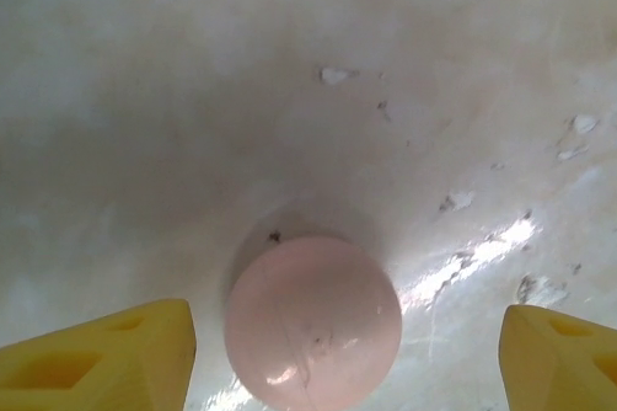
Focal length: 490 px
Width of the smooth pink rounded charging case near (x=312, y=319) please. about 4.8 cm
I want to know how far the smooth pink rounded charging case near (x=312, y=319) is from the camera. about 12.7 cm
